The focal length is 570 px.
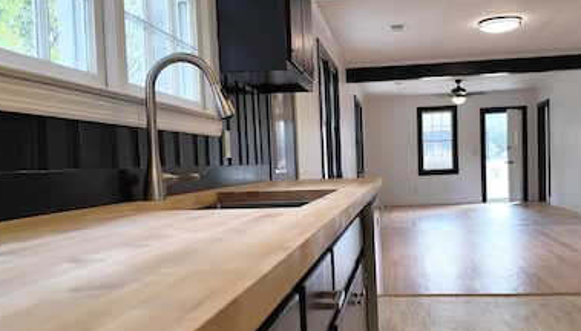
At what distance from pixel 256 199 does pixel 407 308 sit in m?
1.87

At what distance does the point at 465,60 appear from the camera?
8.01 meters

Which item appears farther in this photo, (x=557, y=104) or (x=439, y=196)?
(x=439, y=196)

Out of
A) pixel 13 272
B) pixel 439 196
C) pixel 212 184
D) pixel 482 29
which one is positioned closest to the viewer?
pixel 13 272

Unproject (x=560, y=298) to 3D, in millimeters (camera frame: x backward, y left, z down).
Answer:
(-3640, -1815, 892)

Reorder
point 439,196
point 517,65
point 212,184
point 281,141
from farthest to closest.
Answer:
point 439,196
point 517,65
point 281,141
point 212,184

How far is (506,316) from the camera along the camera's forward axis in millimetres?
3288

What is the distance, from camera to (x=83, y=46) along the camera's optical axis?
1.66m

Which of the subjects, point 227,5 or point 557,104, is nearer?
point 227,5

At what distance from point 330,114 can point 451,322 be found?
11.0 feet

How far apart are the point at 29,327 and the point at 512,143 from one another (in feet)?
40.2

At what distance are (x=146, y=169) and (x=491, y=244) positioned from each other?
5037 mm

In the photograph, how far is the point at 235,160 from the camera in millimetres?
2739

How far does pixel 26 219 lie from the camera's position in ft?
4.07

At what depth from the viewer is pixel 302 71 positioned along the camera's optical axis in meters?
2.83

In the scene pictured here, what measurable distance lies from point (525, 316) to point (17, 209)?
9.66 feet

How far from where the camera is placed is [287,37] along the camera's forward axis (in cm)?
251

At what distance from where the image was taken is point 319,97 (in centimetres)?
539

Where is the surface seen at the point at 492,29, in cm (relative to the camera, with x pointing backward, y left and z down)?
(-567, -206, -138)

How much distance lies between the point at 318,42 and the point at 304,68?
2446mm

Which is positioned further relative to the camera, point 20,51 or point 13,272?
point 20,51

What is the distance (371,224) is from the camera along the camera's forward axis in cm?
206

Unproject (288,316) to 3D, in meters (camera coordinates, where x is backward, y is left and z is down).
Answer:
(-0.75, 0.00, 0.20)
